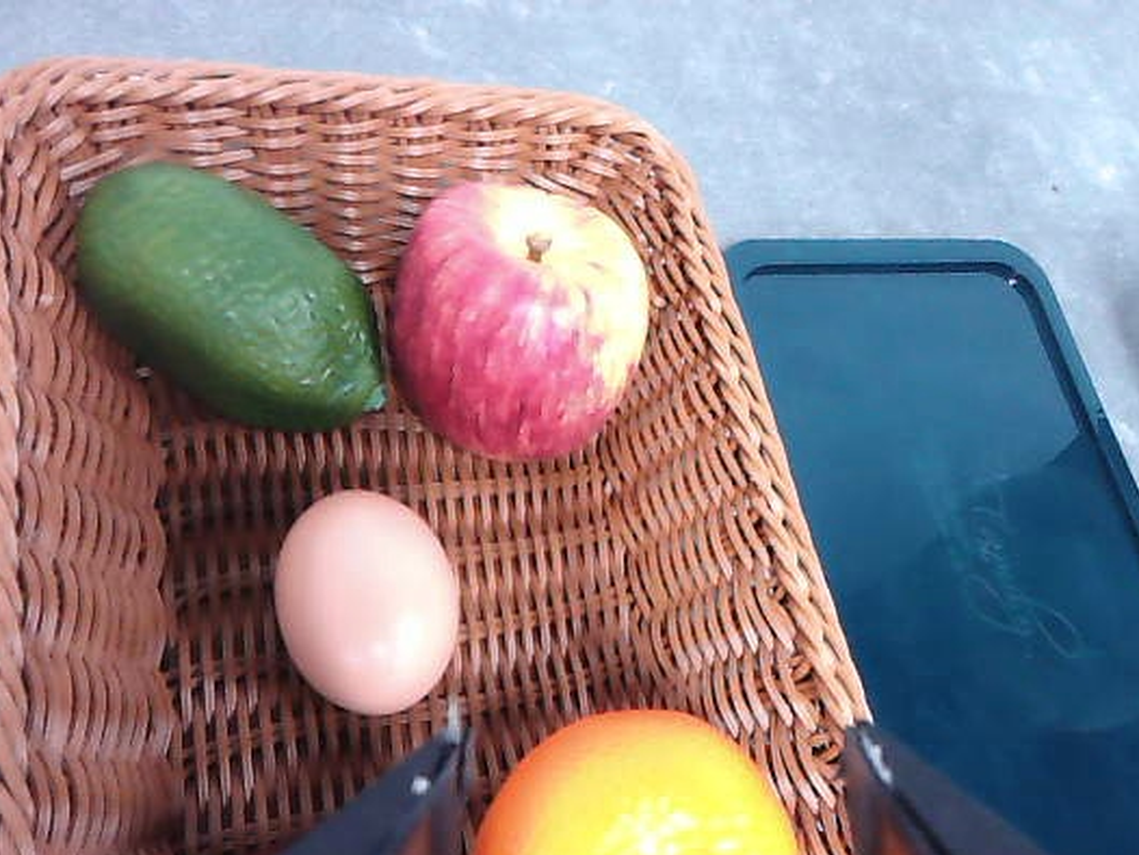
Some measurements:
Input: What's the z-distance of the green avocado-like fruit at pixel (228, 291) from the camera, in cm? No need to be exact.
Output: 25 cm
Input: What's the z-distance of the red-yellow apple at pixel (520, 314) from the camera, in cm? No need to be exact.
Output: 25 cm
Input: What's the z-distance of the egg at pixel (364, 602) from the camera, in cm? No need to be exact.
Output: 24 cm
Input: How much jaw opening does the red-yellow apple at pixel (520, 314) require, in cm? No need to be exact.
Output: 7 cm
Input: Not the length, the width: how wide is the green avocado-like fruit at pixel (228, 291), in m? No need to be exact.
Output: 0.05 m
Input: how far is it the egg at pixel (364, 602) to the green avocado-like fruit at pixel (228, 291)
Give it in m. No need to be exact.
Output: 0.09 m
